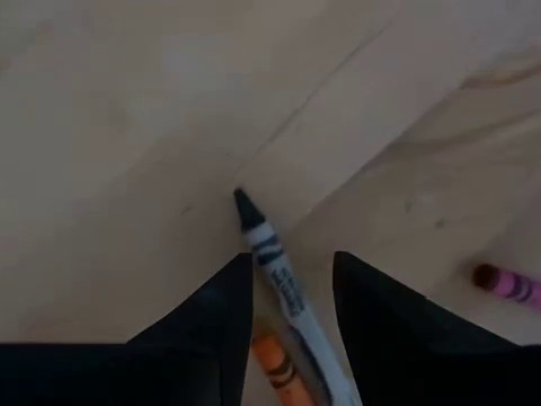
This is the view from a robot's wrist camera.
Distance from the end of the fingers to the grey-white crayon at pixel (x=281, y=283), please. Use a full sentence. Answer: The grey-white crayon at pixel (x=281, y=283) is located 0.6 centimeters from the end effector's fingertips.
